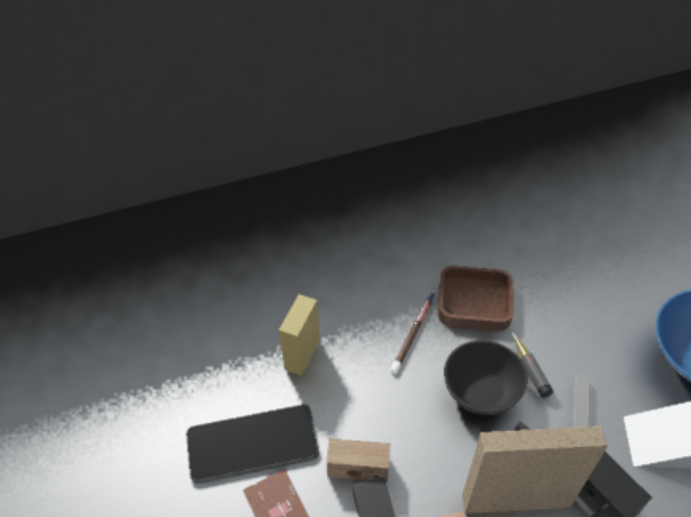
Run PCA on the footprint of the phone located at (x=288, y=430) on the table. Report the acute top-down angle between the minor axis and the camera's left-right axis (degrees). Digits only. 78
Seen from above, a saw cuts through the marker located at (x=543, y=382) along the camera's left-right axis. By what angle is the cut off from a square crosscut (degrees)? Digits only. 18
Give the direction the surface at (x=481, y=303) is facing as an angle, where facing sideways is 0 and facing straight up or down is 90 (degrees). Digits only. 90
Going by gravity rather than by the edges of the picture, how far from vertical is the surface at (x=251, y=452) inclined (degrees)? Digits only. 90
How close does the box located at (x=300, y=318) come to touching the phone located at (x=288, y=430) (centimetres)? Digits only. 4
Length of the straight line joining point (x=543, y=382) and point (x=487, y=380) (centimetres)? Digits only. 7
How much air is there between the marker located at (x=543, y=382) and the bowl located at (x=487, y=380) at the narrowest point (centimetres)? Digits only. 2
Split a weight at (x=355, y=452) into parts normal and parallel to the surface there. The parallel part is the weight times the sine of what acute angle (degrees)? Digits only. 0
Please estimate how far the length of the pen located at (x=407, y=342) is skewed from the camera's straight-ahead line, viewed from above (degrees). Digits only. 26
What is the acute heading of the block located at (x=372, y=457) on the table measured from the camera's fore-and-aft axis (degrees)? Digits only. 84
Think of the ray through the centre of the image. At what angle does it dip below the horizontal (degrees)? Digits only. 50
